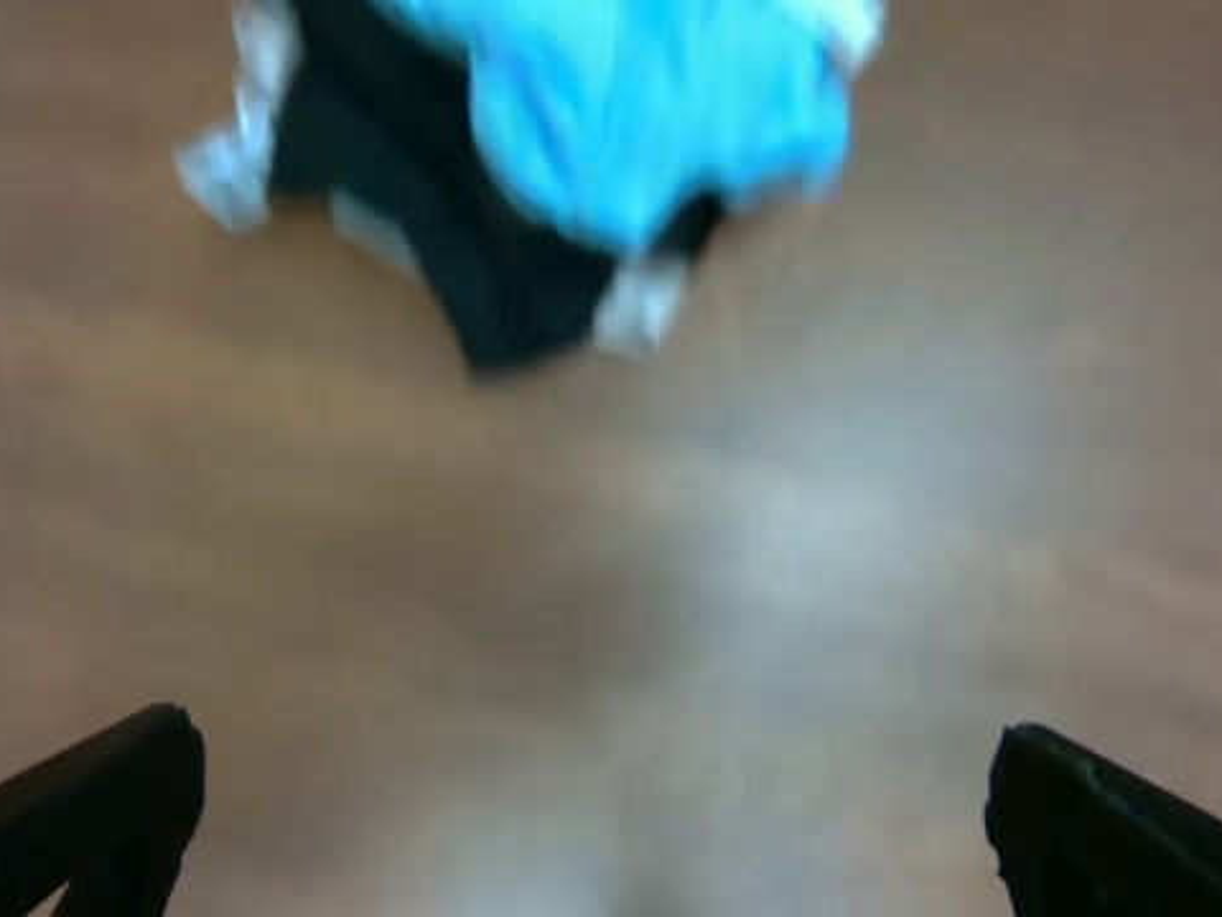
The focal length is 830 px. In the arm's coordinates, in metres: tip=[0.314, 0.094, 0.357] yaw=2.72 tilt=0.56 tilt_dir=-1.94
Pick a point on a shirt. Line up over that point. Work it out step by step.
Shirt: pixel (637, 103)
Going straight down, the gripper lands at: (617, 590)
Offset right in the picture: about 0.007 m
Offset up in the picture: about 0.202 m
Picture right, in the arm's axes = (cos(yaw), sin(yaw)) = (cos(2.72), sin(2.72)) = (-0.912, 0.409)
Picture up, in the arm's axes = (-sin(yaw), cos(yaw)) = (-0.409, -0.912)
Move = offset right * picture right + offset up * picture up = 0.007 * (-0.912, 0.409) + 0.202 * (-0.409, -0.912) = (-0.089, -0.181) m
Goal = tip + move = (0.314, 0.094) + (-0.089, -0.181) = (0.225, -0.087) m
Distance to move = sqrt((-0.089)^2 + (-0.181)^2) = 0.202 m
Lined up already (within 0.02 m)? 0.202 >= 0.02, so no
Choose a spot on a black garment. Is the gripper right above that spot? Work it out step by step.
Black garment: pixel (472, 243)
Going straight down, the gripper lands at: (617, 590)
Offset right in the picture: about -0.067 m
Offset up in the picture: about 0.159 m
Picture right, in the arm's axes = (cos(yaw), sin(yaw)) = (cos(2.72), sin(2.72)) = (-0.912, 0.409)
Picture up, in the arm's axes = (-sin(yaw), cos(yaw)) = (-0.409, -0.912)
Move = offset right * picture right + offset up * picture up = -0.067 * (-0.912, 0.409) + 0.159 * (-0.409, -0.912) = (-0.004, -0.172) m
Goal = tip + move = (0.314, 0.094) + (-0.004, -0.172) = (0.310, -0.078) m
Distance to move = sqrt((-0.004)^2 + (-0.172)^2) = 0.172 m
Lined up (within 0.02 m)? 0.172 >= 0.02, so no
